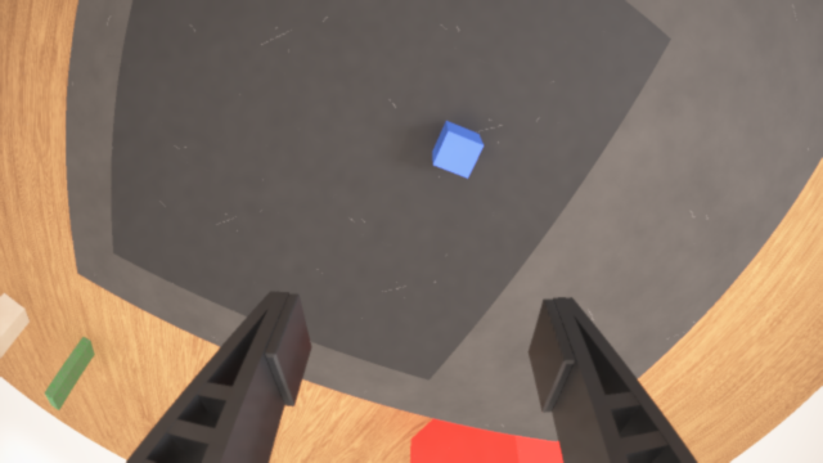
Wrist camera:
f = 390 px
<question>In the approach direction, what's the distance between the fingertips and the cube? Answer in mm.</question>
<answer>~193 mm</answer>
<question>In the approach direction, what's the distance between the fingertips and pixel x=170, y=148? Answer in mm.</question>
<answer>~219 mm</answer>
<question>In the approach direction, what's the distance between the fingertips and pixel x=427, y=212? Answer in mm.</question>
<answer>~220 mm</answer>
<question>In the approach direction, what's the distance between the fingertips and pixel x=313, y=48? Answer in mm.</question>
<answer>~218 mm</answer>
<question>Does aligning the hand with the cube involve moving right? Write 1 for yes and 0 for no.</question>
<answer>1</answer>
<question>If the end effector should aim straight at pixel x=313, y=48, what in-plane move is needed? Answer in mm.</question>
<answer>left 80 mm, up 46 mm</answer>
